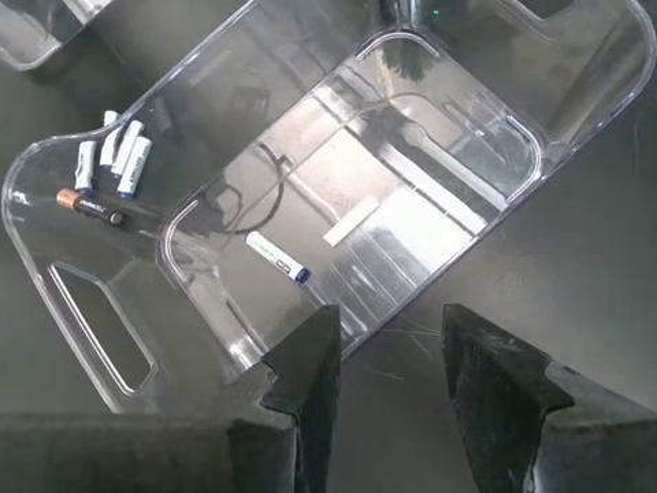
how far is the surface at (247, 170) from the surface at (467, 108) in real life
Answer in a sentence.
The Euclidean distance from the surface at (467, 108) to the surface at (247, 170) measures 14.8 centimetres.
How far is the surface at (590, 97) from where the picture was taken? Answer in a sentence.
Along the camera's viewing axis, the surface at (590, 97) is 20.6 centimetres out.
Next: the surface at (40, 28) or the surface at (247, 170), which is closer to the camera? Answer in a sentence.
The nearer to the camera, of the surface at (40, 28) and the surface at (247, 170), is the surface at (247, 170).
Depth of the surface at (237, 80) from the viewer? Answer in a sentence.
The depth at the surface at (237, 80) is 27.3 centimetres.
